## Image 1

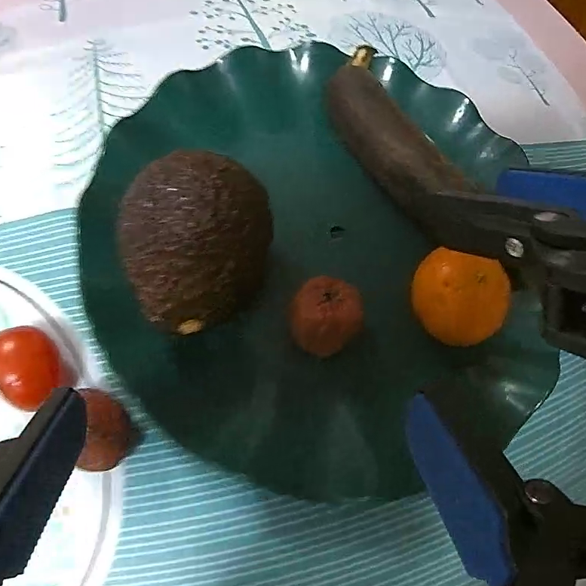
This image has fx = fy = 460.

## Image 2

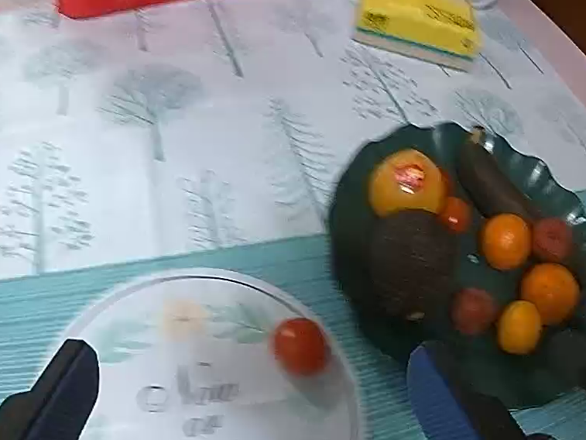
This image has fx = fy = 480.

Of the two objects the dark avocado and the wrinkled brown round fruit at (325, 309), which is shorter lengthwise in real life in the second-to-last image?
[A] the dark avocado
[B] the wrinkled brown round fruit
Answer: B
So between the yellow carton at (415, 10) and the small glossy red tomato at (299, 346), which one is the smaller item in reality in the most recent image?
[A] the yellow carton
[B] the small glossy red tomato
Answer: B
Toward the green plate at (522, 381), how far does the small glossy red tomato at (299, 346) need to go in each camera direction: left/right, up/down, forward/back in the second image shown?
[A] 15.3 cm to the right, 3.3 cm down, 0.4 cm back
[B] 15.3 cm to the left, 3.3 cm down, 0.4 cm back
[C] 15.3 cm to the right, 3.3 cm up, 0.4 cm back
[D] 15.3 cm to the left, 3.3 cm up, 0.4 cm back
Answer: A
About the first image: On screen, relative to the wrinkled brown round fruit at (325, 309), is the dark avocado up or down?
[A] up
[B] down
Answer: A
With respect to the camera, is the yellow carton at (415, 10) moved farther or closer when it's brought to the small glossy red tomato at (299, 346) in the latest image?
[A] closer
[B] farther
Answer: A
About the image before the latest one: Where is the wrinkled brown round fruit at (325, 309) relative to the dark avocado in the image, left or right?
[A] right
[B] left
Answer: A
